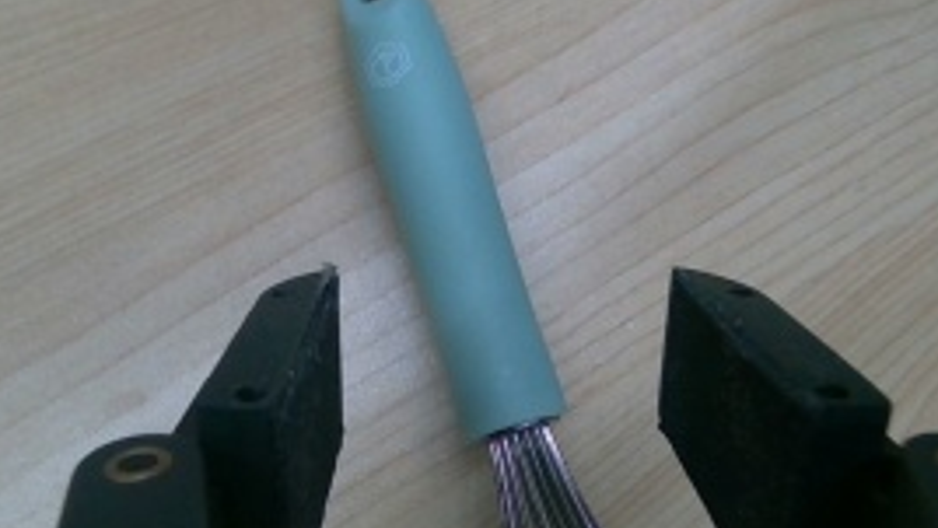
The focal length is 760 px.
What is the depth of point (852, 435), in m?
0.071
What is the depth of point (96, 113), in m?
0.186
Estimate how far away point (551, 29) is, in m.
0.195
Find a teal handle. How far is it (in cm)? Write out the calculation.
Location: (411, 85)
Edge pixels: (391, 196), (488, 165)
Size in pixels = sqrt((488 - 391)^2 + (196 - 165)^2) = 102 px
Real size ≈ 2.2 cm
Distance = focal length * real size / size in pixels = 760 * 2.2 / 102 = 16.4 cm
